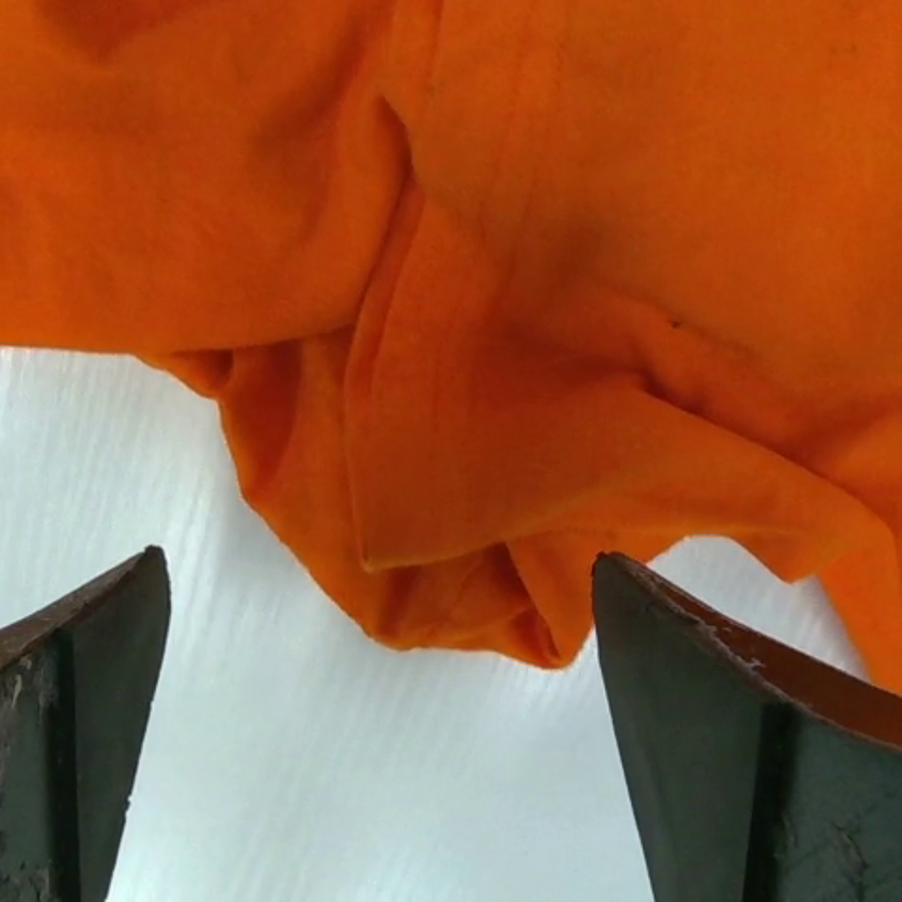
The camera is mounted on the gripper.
In the gripper's forward direction, the gap from the tips to the orange t-shirt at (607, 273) measures 2.2 inches.
For alignment with the orange t-shirt, the direction of travel is right.
